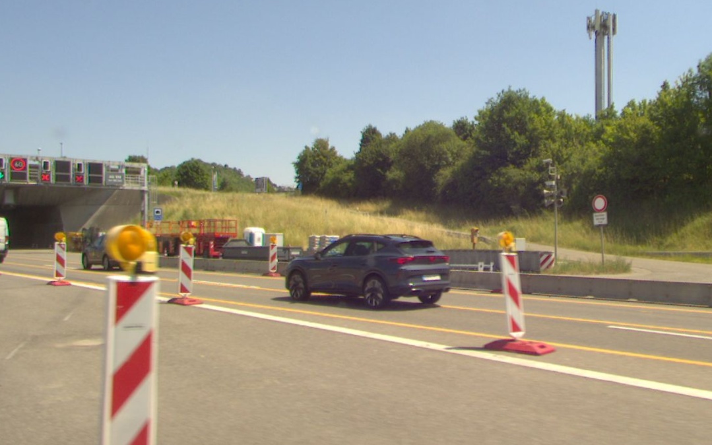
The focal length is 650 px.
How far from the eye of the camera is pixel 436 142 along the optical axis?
7007cm

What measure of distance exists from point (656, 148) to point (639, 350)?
3938 centimetres

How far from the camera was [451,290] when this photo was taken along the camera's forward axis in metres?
13.0

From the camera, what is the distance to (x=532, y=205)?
52.3 m

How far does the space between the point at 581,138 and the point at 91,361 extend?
56.8m

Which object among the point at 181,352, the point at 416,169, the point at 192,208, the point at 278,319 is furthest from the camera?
the point at 192,208

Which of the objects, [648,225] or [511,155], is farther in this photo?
[511,155]

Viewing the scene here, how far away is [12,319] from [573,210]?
4331cm

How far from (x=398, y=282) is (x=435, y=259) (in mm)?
893

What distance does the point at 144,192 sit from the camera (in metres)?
75.6

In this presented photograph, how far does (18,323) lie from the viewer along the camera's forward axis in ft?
39.0

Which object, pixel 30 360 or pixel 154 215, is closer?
pixel 30 360

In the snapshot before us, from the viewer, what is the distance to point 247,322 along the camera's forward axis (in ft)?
37.7

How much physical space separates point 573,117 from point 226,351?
198 ft

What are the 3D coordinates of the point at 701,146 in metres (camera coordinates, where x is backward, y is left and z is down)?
(-40.14, -22.86, -4.90)

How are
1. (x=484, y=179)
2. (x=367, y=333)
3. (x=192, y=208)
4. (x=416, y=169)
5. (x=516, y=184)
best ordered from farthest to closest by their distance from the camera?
(x=192, y=208) → (x=416, y=169) → (x=484, y=179) → (x=516, y=184) → (x=367, y=333)

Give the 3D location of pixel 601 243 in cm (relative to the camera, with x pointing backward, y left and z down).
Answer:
(-3954, -1565, 132)

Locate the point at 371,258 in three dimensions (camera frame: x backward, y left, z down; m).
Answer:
(-13.78, -0.35, 0.73)

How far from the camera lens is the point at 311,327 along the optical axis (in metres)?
10.7

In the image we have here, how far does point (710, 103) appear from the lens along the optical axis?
39.5 meters

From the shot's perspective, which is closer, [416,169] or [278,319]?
[278,319]

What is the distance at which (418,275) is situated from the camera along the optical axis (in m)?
12.4

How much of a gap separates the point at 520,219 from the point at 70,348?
4543 cm
